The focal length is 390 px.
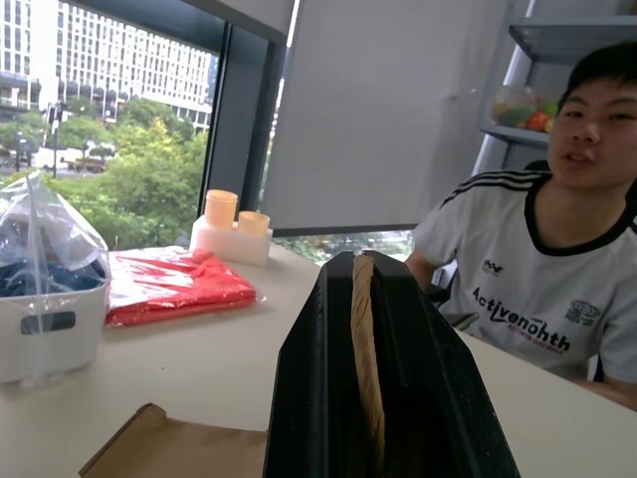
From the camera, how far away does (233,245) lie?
0.711 m

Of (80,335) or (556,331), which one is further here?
(556,331)

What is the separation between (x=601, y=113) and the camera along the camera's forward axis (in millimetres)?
623

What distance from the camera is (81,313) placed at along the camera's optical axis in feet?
1.147

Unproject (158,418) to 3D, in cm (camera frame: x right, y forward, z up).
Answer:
(-13.6, 33.0, -15.4)

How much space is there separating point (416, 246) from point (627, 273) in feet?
1.318

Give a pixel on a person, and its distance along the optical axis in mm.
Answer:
(541, 270), 743 mm

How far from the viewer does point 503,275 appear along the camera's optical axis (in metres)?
0.787

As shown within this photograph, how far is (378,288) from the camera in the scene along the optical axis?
0.235ft

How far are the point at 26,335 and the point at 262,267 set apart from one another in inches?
17.87

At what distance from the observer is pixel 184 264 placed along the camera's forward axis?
0.604 meters

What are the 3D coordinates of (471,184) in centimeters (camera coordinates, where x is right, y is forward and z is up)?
(33.3, 85.2, 11.8)

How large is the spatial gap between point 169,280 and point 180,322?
74 millimetres

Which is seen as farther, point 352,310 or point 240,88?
point 240,88

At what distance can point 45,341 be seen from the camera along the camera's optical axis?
0.333m

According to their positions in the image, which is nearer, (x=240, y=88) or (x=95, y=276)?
(x=95, y=276)

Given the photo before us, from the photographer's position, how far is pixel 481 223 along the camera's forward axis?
2.695ft
